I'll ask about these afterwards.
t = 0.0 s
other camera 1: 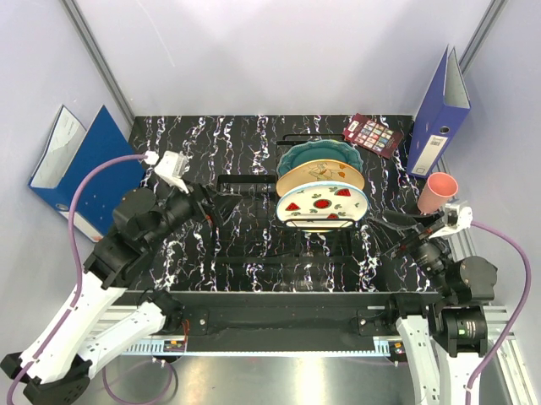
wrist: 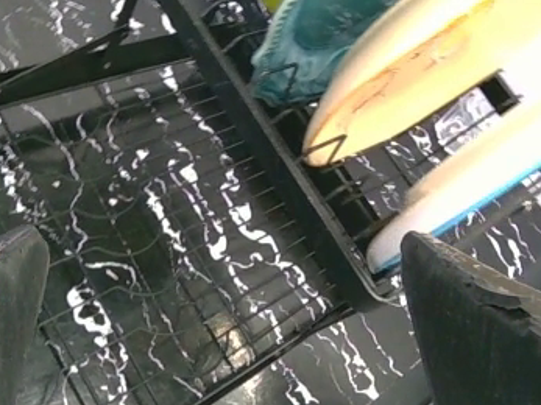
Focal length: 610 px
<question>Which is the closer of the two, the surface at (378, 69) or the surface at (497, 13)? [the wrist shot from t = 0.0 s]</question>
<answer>The surface at (378, 69)</answer>
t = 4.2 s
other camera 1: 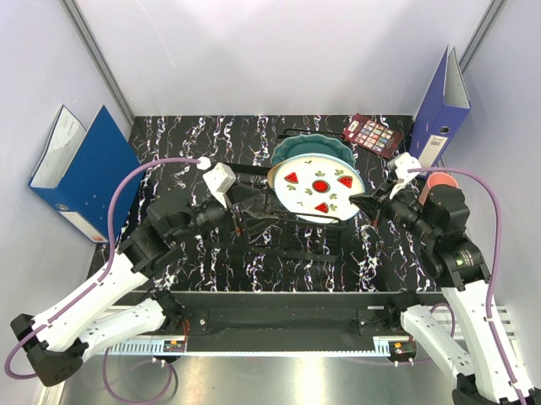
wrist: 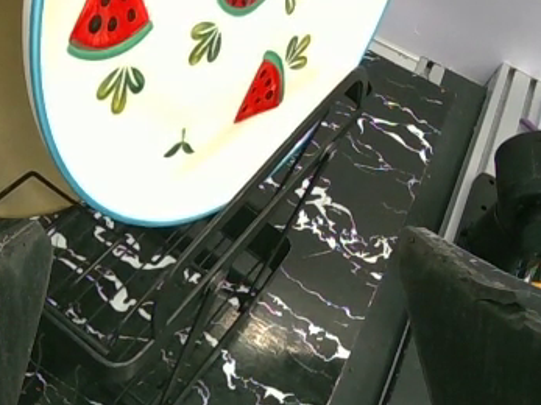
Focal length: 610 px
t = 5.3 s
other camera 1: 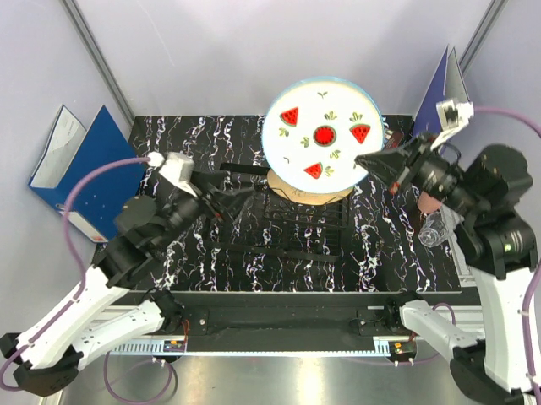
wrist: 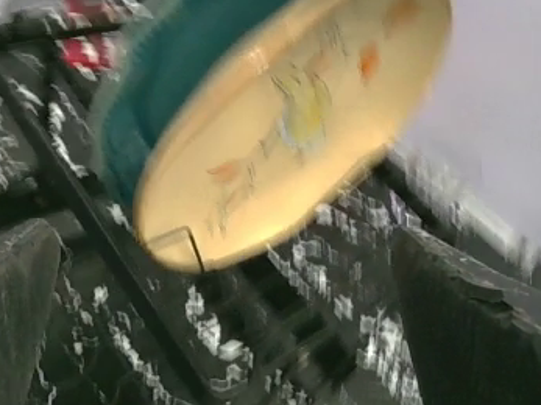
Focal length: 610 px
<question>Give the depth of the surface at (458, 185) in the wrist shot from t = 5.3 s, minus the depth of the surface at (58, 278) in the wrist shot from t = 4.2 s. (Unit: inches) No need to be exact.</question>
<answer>15 inches</answer>
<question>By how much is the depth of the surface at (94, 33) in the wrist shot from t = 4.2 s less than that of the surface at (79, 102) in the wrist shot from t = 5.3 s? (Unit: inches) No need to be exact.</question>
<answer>21 inches</answer>
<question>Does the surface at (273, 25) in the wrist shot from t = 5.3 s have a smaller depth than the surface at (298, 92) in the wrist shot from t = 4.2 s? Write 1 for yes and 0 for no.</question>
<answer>1</answer>
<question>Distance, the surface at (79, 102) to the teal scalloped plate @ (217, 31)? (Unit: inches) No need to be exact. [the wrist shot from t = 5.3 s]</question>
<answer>18 inches</answer>
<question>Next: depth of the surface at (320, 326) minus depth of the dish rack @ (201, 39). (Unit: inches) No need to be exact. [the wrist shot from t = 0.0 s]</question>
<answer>10 inches</answer>
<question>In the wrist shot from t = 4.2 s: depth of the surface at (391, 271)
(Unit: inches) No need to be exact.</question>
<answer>22 inches</answer>
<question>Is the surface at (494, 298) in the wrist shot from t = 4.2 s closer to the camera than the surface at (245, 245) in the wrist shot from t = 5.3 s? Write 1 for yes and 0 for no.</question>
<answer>1</answer>
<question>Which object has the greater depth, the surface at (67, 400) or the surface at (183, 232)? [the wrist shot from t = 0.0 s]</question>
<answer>The surface at (183, 232)</answer>
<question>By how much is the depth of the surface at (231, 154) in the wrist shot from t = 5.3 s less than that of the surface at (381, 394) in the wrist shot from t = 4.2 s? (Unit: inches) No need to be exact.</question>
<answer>7 inches</answer>
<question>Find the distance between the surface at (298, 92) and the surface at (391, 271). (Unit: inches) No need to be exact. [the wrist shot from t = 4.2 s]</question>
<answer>12 inches</answer>
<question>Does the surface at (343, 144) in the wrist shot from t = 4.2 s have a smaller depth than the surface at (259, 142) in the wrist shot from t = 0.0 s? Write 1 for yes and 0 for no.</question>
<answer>0</answer>
